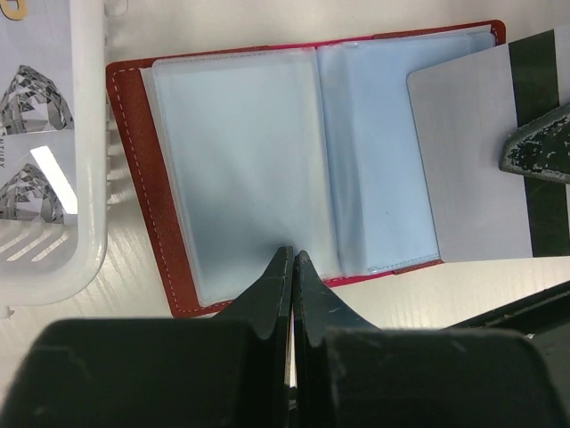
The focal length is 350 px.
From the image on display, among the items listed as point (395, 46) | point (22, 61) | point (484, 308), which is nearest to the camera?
point (22, 61)

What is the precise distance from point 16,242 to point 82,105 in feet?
0.221

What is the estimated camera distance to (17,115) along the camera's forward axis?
121mm

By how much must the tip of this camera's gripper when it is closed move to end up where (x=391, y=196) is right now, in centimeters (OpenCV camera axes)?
(4.3, -2.7, 0.0)

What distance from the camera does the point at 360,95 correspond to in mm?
138

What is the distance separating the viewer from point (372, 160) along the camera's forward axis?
14.4 cm

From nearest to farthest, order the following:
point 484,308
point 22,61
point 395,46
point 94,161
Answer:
point 94,161 → point 22,61 → point 395,46 → point 484,308

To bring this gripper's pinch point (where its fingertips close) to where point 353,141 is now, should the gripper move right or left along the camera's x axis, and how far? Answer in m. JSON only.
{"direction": "right", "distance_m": 0.025}

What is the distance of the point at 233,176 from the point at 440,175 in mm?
87

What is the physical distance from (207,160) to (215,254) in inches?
1.48

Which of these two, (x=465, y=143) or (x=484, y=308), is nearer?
(x=465, y=143)

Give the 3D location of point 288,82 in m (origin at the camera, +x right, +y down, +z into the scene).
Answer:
(-0.001, -0.050, 0.132)

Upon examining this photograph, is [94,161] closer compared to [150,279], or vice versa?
[94,161]

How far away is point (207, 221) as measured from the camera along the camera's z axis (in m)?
0.137

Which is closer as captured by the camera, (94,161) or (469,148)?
(94,161)

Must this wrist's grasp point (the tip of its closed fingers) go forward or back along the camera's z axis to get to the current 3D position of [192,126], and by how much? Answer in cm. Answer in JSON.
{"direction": "back", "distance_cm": 2.2}

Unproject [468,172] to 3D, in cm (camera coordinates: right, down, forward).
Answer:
(7.3, -1.7, 14.2)

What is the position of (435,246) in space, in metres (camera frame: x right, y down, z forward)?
(0.067, 0.015, 0.160)

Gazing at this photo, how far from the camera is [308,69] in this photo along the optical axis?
0.439 feet

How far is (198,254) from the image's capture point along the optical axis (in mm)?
140

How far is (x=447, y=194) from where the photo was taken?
15.0 cm

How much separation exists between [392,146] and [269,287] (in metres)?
0.083

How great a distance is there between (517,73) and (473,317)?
0.120 m

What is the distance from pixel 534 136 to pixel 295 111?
0.282 ft

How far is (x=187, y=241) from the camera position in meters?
0.139

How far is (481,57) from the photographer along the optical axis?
0.127m

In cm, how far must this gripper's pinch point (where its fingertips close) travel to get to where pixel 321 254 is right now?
1.3
